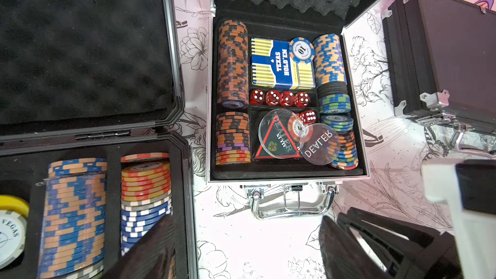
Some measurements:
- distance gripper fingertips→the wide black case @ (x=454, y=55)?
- 39.4 cm
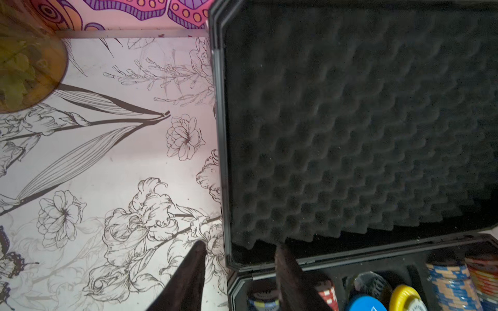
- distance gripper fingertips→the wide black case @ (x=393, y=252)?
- 20.8 cm
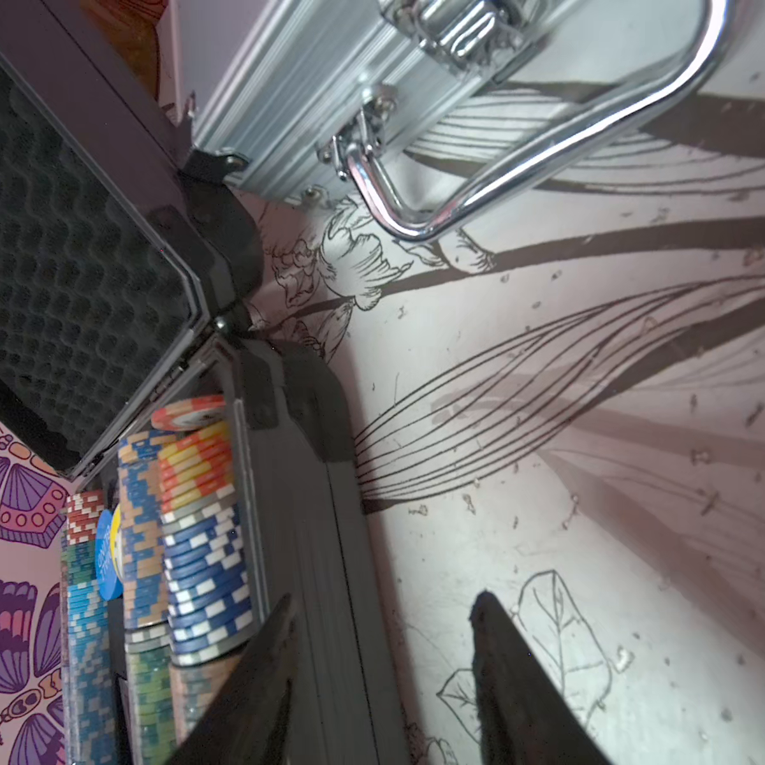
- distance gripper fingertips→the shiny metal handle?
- 12.5 cm
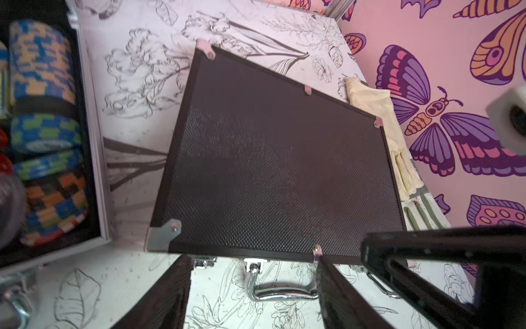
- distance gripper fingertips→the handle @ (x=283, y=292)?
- 15.1 cm
